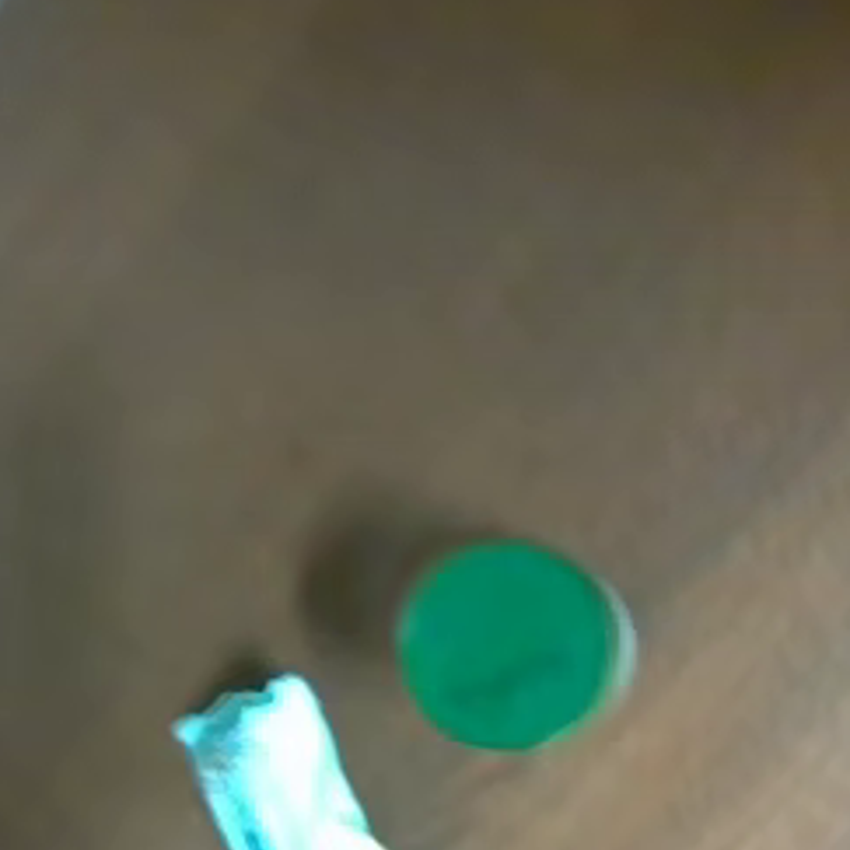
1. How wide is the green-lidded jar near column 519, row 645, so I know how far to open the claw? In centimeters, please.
6.9 centimeters
